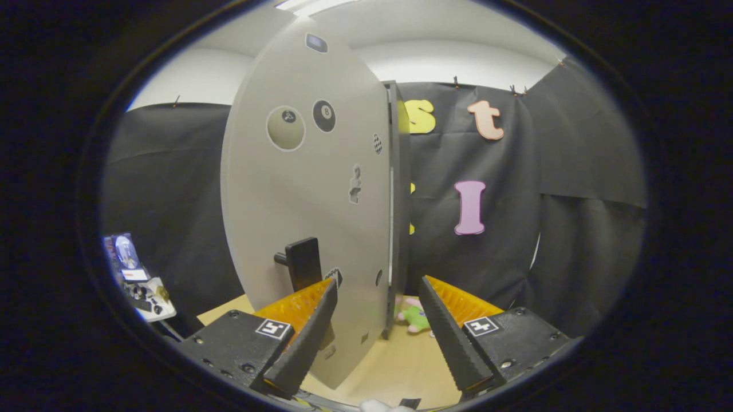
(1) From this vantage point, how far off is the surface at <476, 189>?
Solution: Looks like 845 mm.
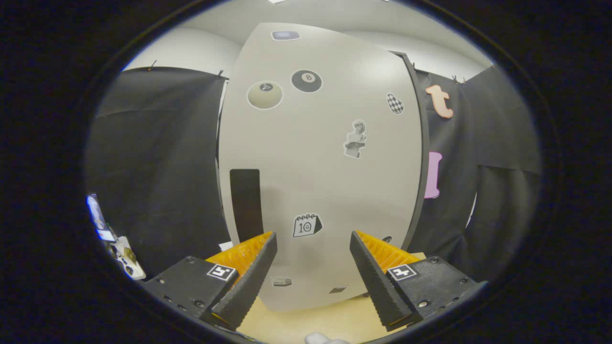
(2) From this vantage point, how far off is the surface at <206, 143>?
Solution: Looks like 952 mm.
